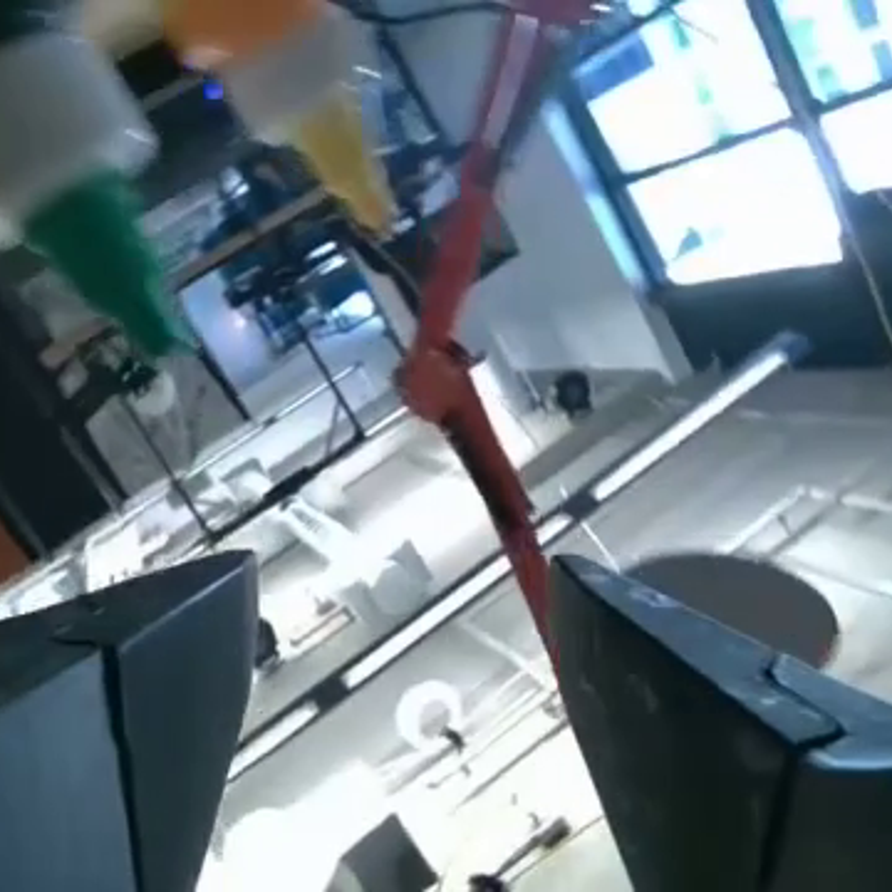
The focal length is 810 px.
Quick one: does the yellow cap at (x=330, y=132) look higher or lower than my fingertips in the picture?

Higher.

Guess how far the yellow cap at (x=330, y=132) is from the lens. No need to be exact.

Roughly 6 inches.

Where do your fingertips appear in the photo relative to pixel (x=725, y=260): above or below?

Below.

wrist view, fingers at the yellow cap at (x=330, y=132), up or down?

Up.

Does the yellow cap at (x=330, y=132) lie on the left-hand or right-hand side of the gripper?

Left.

